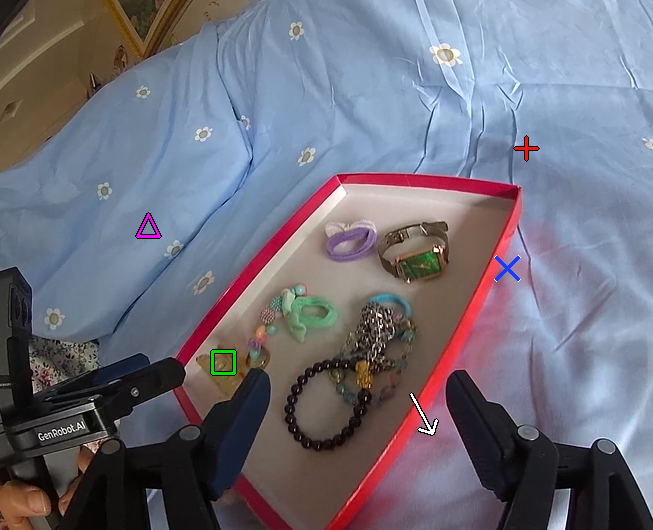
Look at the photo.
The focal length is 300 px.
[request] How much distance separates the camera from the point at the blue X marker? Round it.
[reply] 7 in
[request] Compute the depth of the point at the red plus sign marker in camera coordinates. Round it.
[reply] 10 in
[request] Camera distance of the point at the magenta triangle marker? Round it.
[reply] 23 in
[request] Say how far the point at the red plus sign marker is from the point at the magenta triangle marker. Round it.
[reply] 28 in
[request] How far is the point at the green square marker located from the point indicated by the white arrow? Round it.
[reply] 6 in
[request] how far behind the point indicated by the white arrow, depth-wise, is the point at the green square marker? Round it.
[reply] 3 in
